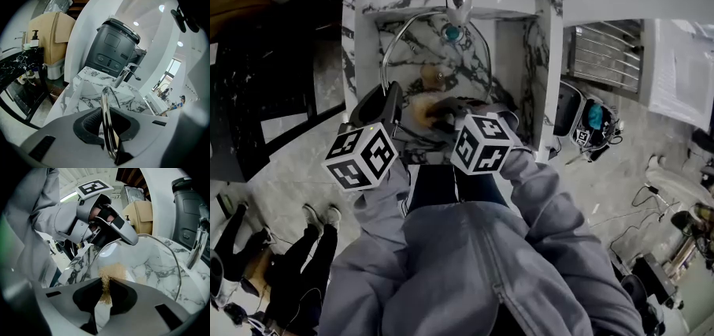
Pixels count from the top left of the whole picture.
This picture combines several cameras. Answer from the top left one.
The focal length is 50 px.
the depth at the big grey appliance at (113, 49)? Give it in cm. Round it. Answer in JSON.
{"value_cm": 51}

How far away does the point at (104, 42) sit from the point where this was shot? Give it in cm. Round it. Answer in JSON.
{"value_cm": 47}

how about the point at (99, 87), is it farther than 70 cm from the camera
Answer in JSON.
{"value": false}

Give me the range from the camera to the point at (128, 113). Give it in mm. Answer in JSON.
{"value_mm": 73}

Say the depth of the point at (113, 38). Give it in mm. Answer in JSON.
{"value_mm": 444}

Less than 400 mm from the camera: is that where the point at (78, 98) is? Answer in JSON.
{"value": true}

